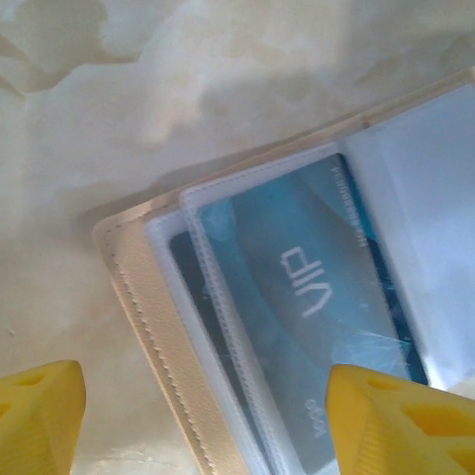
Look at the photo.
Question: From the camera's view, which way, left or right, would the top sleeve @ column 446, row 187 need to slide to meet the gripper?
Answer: left

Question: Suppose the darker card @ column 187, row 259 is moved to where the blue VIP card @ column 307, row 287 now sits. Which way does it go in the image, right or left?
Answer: right

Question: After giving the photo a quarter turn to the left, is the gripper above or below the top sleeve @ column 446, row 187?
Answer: below

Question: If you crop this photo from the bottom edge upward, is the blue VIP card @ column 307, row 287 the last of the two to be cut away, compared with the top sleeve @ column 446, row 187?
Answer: no

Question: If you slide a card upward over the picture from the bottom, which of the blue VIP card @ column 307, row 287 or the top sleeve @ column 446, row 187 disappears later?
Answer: the top sleeve

